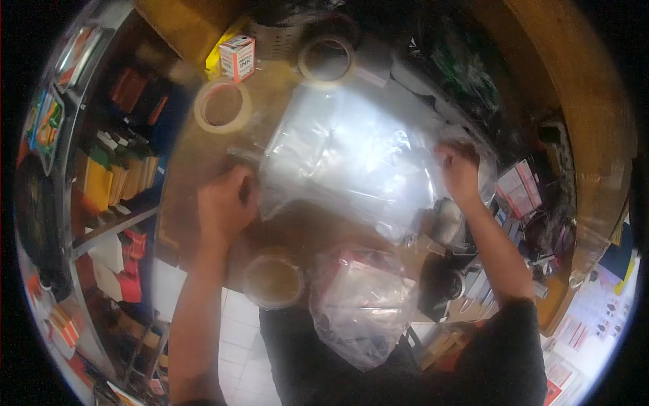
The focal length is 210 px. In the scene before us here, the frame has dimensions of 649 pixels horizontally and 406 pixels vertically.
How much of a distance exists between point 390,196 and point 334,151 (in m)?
0.143

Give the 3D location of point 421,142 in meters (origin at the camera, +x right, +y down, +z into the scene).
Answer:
(0.189, -0.128, 0.387)

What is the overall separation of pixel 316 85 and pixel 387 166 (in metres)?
0.202

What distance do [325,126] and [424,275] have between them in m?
0.453

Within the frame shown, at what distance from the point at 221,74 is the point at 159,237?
1.070ft

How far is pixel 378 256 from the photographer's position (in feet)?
1.202

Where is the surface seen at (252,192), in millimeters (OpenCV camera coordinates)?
(-123, -18, 309)

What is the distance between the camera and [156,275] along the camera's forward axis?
3.230ft

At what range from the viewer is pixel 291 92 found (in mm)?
311

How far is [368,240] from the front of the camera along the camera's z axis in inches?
16.31

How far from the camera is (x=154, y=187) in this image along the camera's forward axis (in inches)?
11.46

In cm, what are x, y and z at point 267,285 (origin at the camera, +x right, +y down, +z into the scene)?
(-9.3, 11.8, 27.4)

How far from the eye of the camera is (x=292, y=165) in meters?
0.334

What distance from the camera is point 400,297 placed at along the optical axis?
38.7 centimetres

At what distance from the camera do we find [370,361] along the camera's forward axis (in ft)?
0.872

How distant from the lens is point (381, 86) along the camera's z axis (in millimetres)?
347
